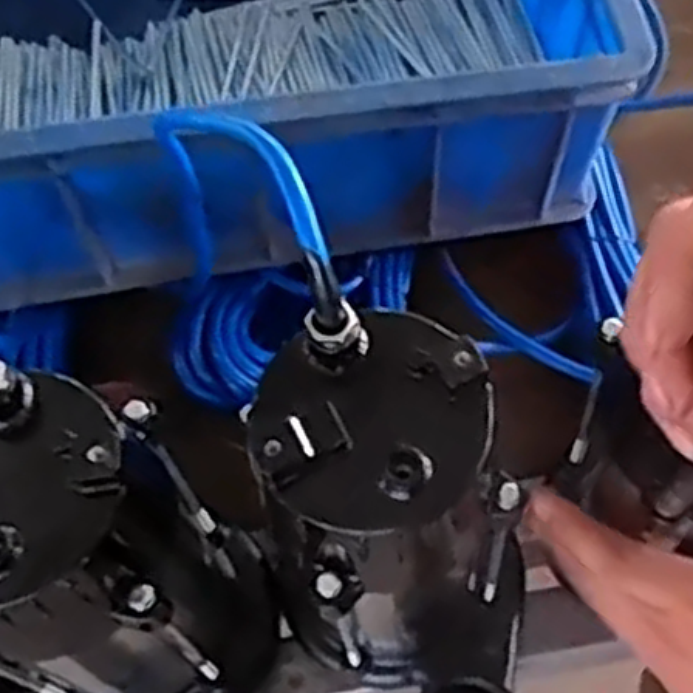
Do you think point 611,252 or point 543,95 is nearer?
point 543,95

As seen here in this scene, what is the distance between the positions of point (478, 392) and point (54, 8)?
0.479 metres

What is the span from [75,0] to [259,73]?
0.148 m

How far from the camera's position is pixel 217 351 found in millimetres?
607

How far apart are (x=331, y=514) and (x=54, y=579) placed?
3.62 inches

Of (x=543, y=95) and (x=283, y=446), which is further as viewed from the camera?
(x=543, y=95)

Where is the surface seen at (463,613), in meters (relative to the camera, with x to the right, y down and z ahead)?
(0.058, 0.130, 0.517)

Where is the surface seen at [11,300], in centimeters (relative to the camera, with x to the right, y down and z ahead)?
(-18.8, -2.6, 60.9)

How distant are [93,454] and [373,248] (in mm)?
288

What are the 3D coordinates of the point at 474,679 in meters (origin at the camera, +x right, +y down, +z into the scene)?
(0.063, 0.162, 0.514)

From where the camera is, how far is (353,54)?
65.0 centimetres

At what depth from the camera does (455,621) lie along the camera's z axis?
516 millimetres

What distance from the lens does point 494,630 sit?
1.713 ft

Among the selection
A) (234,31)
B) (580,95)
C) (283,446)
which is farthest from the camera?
(234,31)

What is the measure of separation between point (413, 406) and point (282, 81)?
0.340 metres

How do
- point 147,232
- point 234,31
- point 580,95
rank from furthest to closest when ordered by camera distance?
1. point 234,31
2. point 147,232
3. point 580,95

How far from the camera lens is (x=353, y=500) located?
0.358 meters

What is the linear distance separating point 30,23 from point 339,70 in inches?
8.59

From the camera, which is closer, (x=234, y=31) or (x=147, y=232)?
(x=147, y=232)

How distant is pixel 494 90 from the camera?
0.497 m

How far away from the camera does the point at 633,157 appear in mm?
680

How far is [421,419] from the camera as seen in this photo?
0.366 metres

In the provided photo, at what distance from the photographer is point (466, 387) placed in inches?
14.42
